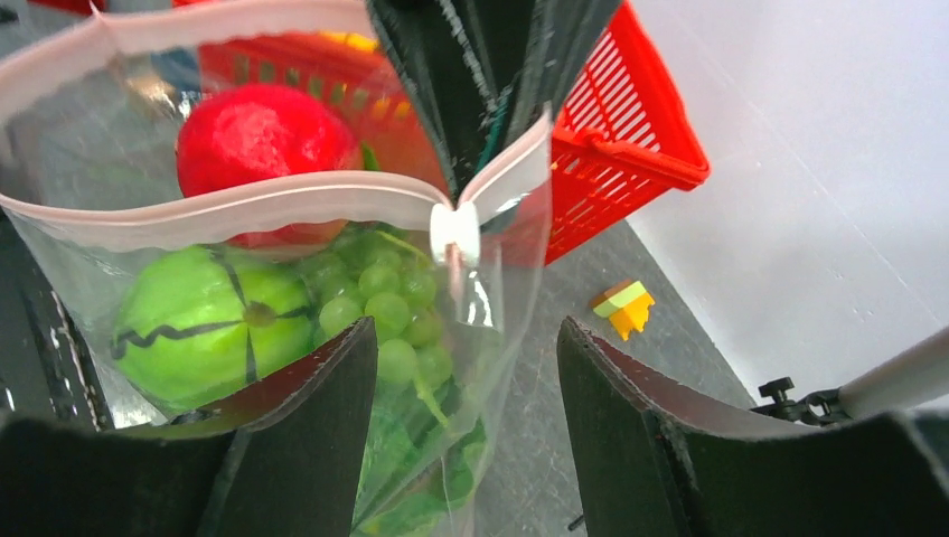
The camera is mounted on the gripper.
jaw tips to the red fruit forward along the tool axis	7.0 centimeters
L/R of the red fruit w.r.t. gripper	left
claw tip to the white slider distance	4.0 centimeters
